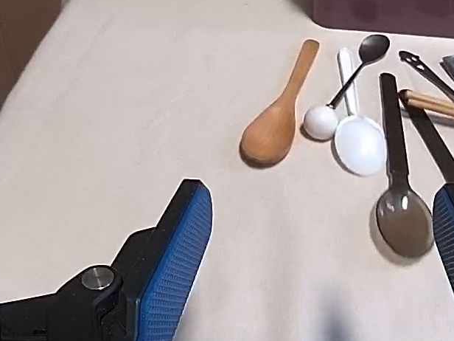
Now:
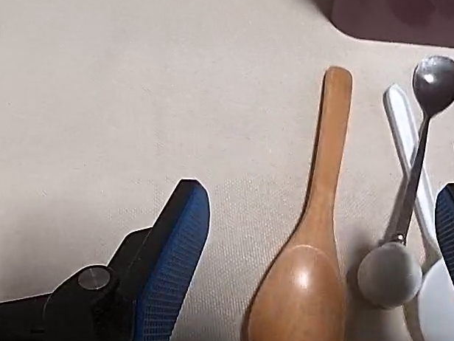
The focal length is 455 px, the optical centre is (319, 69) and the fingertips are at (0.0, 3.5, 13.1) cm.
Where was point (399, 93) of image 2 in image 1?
[347, 52]
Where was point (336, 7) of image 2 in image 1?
[314, 12]
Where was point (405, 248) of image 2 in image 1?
[334, 110]
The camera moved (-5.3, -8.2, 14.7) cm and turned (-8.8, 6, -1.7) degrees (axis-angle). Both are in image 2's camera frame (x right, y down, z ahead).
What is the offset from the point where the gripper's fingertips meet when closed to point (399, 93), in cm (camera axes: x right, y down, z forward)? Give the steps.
In image 1: (347, 52)
Lens distortion: small
With the camera's turn undone = (347, 52) rotated by (8.8, -6, 1.7) degrees = (301, -19)
Parallax in y = -19 - 93 = -112 px
Pixels from centre = -19 - 69 = -88 px
Depth = (focal length * move down - pixels from centre * move ahead) / parallax = (455 * (-8.2) - (-88) * 14.7) / (-112) = (-3731 - (-1293.6)) / (-112) = -2437.4 / (-112) = 21.8 cm
Right of the camera = (x - centre x) * depth / focal length = (399 - 319) * 21.8 / 455 = 3.8 cm
Down from the camera = (y - centre y) * depth / focal length = (93 - 69) * 21.8 / 455 = 1.1 cm
Offset = (right, down, depth) - fingertips = (3.8, 1.1, 21.8) - (0.0, 3.5, 13.1) = (3.8, -2.4, 8.7) cm
Between the fingers? no
